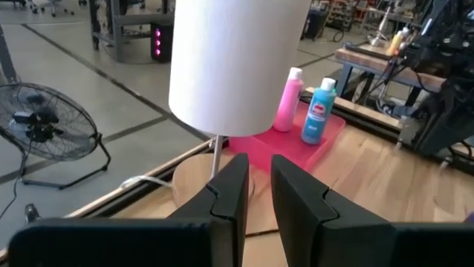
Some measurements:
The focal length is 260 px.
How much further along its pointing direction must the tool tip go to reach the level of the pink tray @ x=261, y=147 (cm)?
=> The pink tray @ x=261, y=147: 37.6cm.
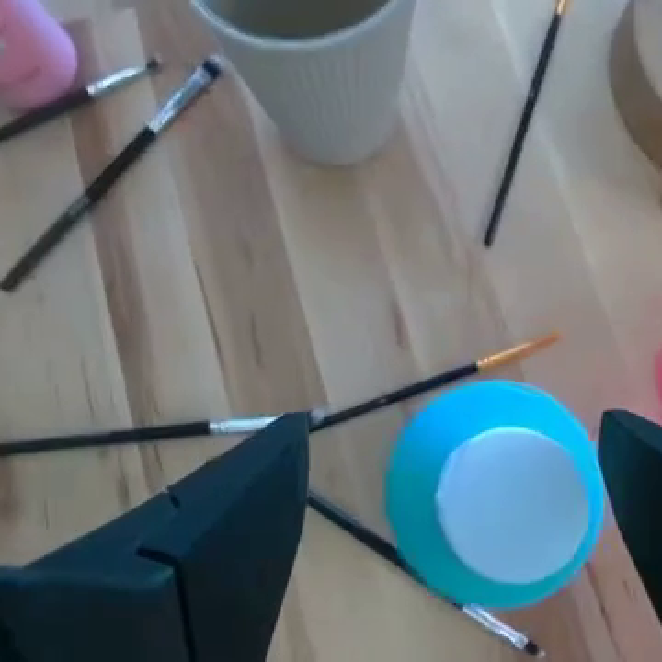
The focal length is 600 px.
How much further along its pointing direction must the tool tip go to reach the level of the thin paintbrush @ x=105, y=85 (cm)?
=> The thin paintbrush @ x=105, y=85: 22.8cm.
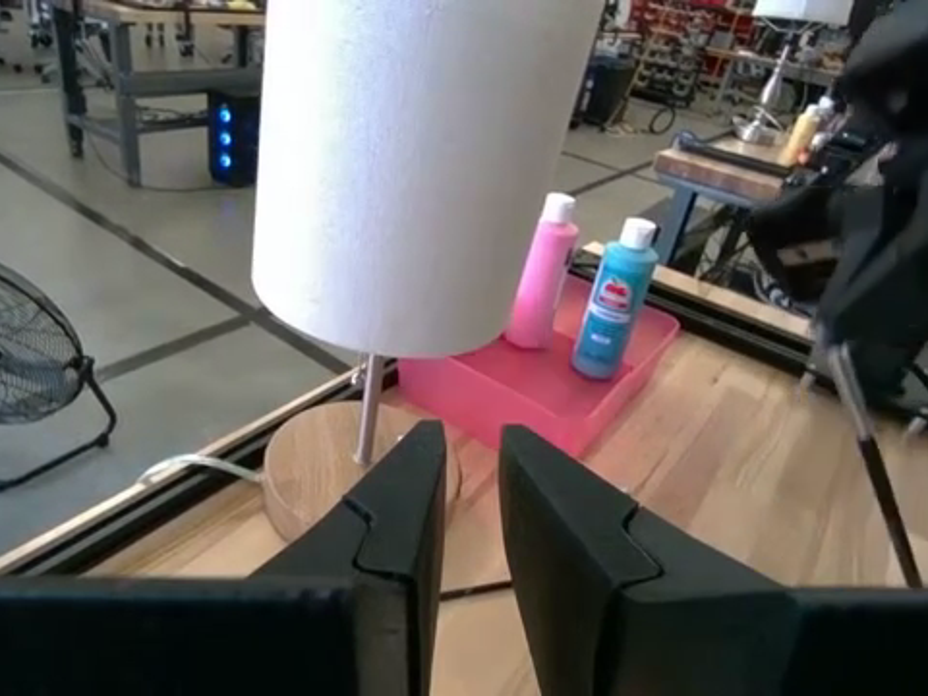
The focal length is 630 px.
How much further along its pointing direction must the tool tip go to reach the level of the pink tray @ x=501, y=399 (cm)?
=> The pink tray @ x=501, y=399: 36.6cm.
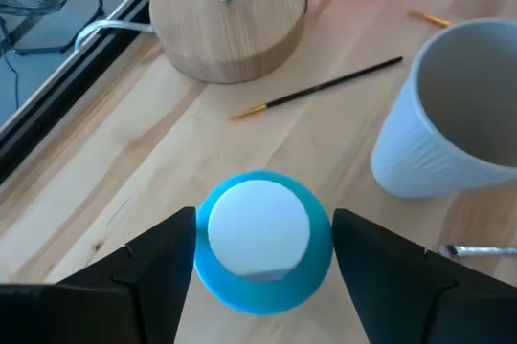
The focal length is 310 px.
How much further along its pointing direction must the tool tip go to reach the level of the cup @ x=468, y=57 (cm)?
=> The cup @ x=468, y=57: 8.5cm.
